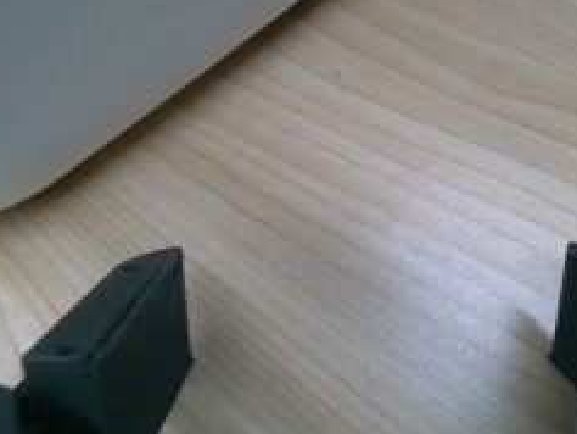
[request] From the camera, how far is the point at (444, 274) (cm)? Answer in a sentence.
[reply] It's about 11.2 centimeters away.
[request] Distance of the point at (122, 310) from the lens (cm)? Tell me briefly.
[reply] Roughly 7.0 centimeters.
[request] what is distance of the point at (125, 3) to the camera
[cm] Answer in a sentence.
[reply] Its depth is about 10.4 centimeters.
